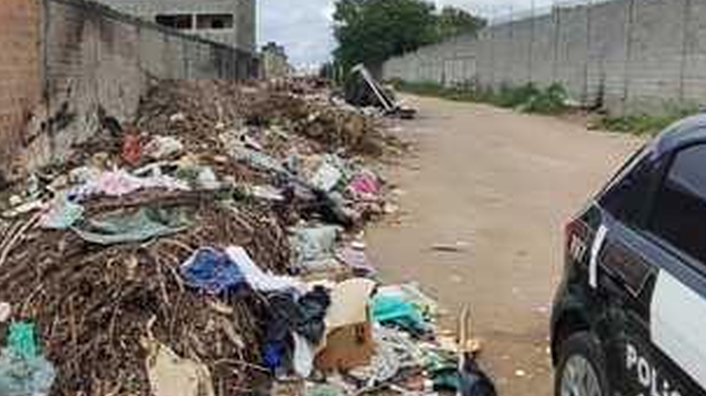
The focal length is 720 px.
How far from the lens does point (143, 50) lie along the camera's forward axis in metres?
12.2

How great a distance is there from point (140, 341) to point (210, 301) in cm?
45

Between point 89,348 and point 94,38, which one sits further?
point 94,38

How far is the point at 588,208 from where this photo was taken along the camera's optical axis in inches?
123

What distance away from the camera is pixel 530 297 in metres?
5.44

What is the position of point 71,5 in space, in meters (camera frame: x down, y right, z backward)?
(-2.40, -3.52, -8.51)

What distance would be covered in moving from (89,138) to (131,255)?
575 centimetres

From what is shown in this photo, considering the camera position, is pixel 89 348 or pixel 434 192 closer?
pixel 89 348

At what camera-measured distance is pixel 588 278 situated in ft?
9.57

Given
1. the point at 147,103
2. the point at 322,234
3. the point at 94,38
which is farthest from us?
the point at 147,103

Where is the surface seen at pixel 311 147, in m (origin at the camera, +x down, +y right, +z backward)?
(-0.80, -0.70, -11.39)

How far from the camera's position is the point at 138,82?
38.3 ft

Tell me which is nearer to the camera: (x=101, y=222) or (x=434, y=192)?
(x=101, y=222)

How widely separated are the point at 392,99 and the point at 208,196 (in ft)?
56.3

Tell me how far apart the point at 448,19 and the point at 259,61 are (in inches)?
1668

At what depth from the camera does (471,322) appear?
15.9 ft

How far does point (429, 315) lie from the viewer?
4791 mm

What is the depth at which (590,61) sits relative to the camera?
2268 centimetres

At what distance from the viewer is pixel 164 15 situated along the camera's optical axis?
144 feet

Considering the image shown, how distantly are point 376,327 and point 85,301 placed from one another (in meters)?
1.71

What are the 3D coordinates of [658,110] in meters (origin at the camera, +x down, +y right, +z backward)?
(-2.14, 7.18, -18.43)

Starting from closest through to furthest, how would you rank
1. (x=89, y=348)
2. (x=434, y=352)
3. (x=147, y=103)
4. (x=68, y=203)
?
(x=89, y=348) → (x=434, y=352) → (x=68, y=203) → (x=147, y=103)

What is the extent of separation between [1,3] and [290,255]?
391 centimetres
